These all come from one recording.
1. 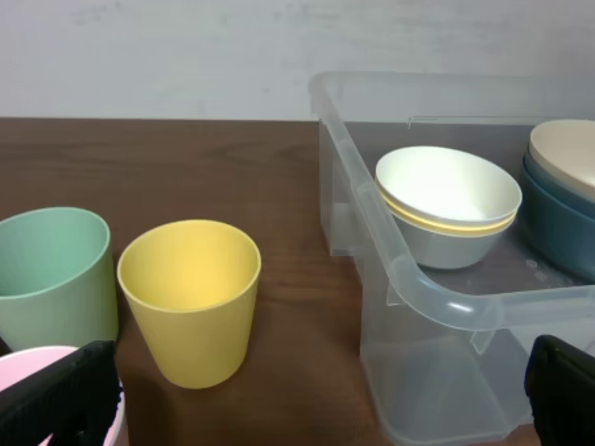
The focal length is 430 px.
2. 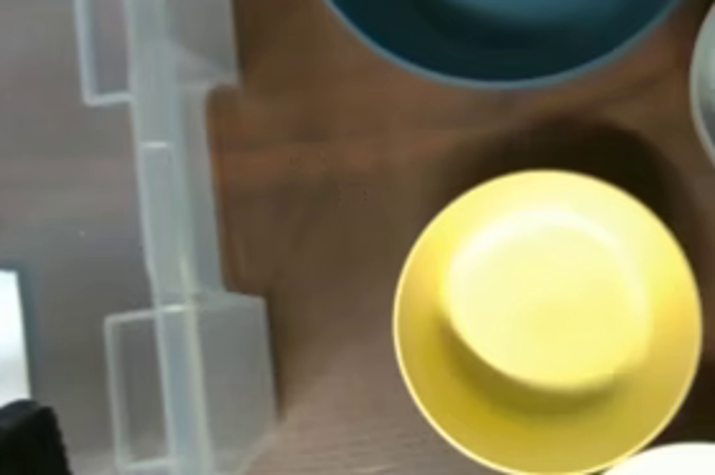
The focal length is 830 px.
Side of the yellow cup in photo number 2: right.
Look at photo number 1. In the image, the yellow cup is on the left.
